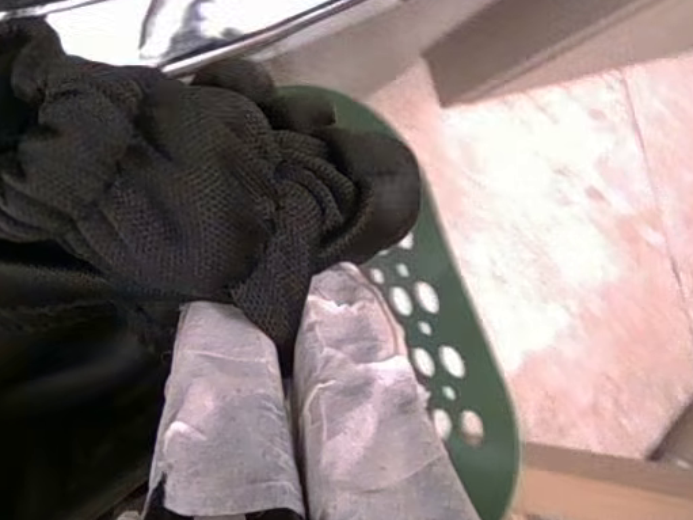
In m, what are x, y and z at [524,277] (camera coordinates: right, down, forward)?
(0.166, 0.018, 0.902)

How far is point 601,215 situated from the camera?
95.0 centimetres

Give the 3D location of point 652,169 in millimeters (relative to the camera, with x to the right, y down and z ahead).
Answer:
(307, -92, 981)

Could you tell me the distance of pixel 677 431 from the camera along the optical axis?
3.078ft

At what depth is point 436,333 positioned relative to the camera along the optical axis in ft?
1.739

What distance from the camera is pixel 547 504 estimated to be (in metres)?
0.681

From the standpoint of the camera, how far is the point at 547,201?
928 millimetres

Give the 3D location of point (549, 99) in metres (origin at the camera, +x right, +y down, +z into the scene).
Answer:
(0.198, -0.160, 0.949)

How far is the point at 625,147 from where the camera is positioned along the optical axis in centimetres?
97.1

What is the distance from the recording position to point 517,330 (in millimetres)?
886

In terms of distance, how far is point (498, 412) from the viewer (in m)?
0.505

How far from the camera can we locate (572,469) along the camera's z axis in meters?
0.661
